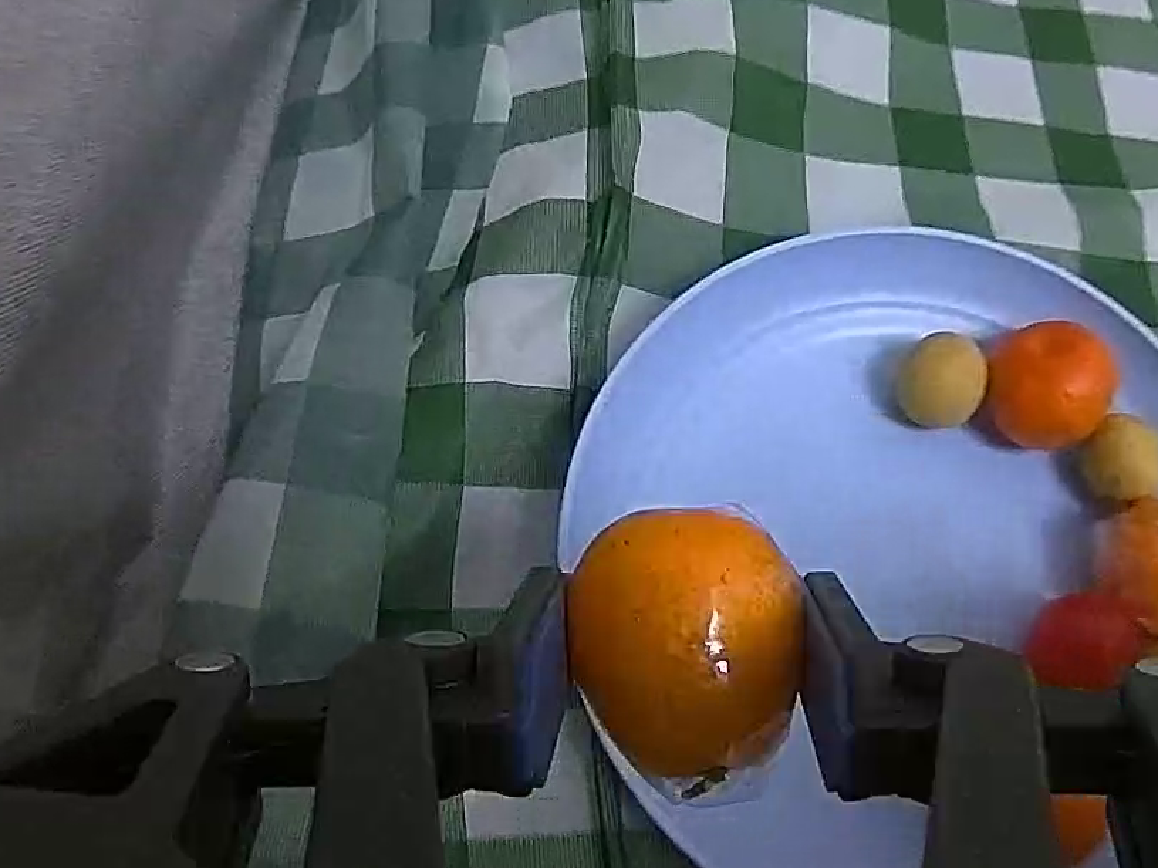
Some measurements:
Suppose the yellow fruit at x=941, y=382 is centered in the frame; which way should the camera turn to center the grey armrest at x=10, y=102 instead, right or left?
1. left
2. right
-> 1
Moving the blue plate at x=763, y=344 the least distance sideways to touch a side border, which border, left or right, would it touch?
1. left
2. right
-> 2
Which thirds line could the blue plate at x=763, y=344 reach without crossing the centre of the frame: right or left?
1. right
2. left
-> 1
Which side of the yellow fruit at x=941, y=382, left or right as the camera sees it, would you poke so that it slides farther from the grey armrest at x=10, y=102?
1. right
2. left
-> 2
